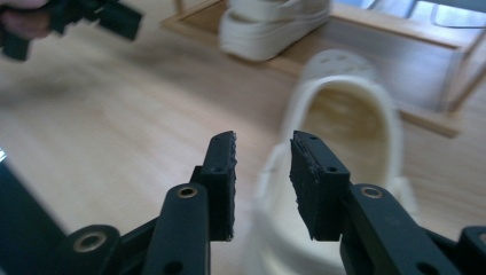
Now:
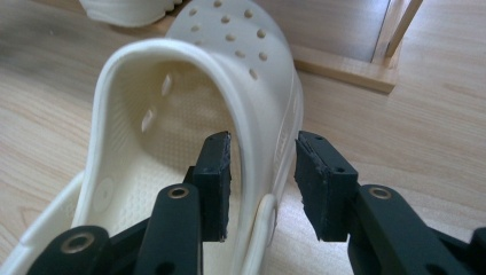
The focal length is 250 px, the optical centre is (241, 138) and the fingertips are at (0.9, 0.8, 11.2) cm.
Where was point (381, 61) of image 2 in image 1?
[445, 113]
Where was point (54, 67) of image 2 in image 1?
[191, 78]
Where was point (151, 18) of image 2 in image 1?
[268, 56]
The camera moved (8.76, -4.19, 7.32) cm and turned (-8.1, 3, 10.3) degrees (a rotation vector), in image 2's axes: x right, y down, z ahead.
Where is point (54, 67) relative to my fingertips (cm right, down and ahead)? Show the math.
In image 1: (191, 78)
Lens distortion: small
With the camera's turn undone = (191, 78) rotated by (8.1, -3, -10.3) degrees = (161, 50)
Parallax in x = 161 - 54 = 107 px
Pixels from centre = 161 - 241 = -80 px
Depth = (focal length * move right - pixels from centre * move ahead) / parallax = (250 * 8.76 - (-80) * 7.32) / 107 = (2190 - (-585.6)) / 107 = 2775.6 / 107 = 25.9 cm
Right of the camera ~ -19.7 cm
Down from the camera ~ -7.5 cm
Offset = (right, down, depth) - fingertips = (-19.7, -7.5, 25.9) - (0.9, 0.8, 11.2) = (-20.6, -8.3, 14.7) cm
Between the fingers? no
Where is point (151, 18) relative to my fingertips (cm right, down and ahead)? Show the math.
In image 1: (268, 56)
Lens distortion: small
With the camera's turn undone = (268, 56) rotated by (8.1, -3, -10.3) degrees = (237, 13)
Parallax in x = 237 - 151 = 86 px
Pixels from centre = 237 - 241 = -4 px
Depth = (focal length * move right - pixels from centre * move ahead) / parallax = (250 * 8.76 - (-4) * 7.32) / 86 = (2190 - (-29.28)) / 86 = 2219.28 / 86 = 25.8 cm
Right of the camera = (x - centre x) * depth / focal length = (151 - 241) * 25.8 / 250 = -9.3 cm
Down from the camera = (y - centre y) * depth / focal length = (18 - 138) * 25.8 / 250 = -12.4 cm
Offset = (right, down, depth) - fingertips = (-9.3, -12.4, 25.8) - (0.9, 0.8, 11.2) = (-10.2, -13.2, 14.6) cm
Between the fingers? no
